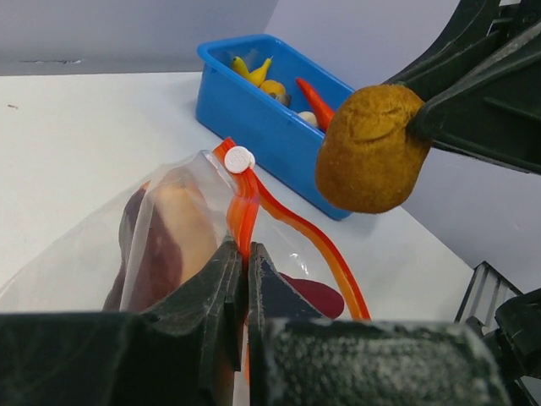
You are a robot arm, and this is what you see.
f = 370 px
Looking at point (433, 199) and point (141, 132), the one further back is point (433, 199).
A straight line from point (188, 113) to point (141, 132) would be 12.6 cm long.
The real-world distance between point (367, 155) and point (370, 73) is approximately 71.7 cm.
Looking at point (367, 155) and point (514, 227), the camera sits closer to point (367, 155).
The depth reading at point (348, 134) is 17.5 cm.
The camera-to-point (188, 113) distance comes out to 67.3 cm.
